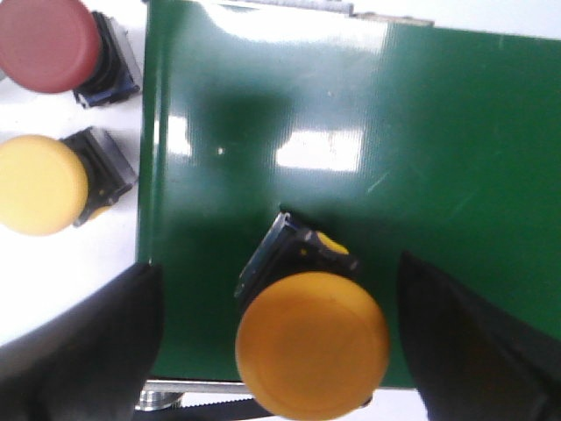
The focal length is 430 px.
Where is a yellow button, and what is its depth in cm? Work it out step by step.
Location: (312, 342)
Edge pixels: (236, 346), (388, 346)
Size in pixels = 388 − 236 = 152 px
Real size ≈ 4.1 cm
Depth = focal length × real size ÷ size in pixels = 430 × 4.1 ÷ 152 = 11.6 cm
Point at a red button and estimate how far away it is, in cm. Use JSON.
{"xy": [49, 37], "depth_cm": 15.7}
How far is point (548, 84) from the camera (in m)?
0.174
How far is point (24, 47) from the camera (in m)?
0.157
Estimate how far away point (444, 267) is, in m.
0.184
